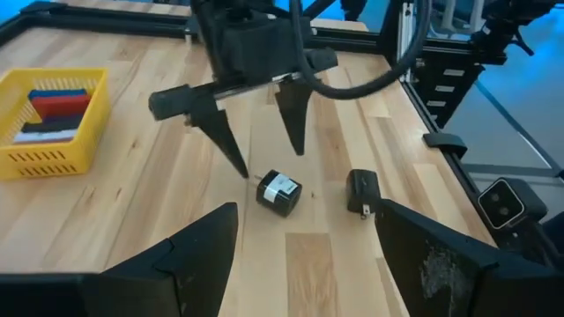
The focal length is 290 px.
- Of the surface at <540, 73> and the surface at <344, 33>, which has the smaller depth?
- the surface at <344, 33>
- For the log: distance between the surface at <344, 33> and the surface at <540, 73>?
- 126 inches
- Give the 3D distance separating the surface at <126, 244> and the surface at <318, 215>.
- 8 inches
